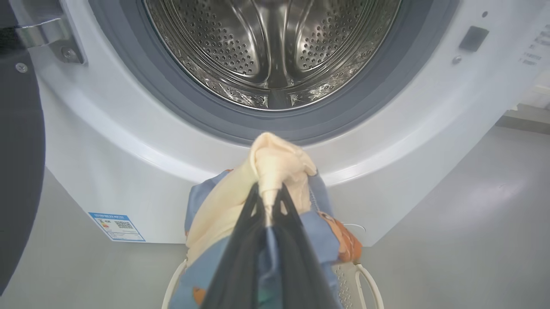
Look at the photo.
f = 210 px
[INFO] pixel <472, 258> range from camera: 22 inches.
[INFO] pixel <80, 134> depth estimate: 10 inches.
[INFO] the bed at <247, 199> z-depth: No bed in this image.
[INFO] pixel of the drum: <275, 43>
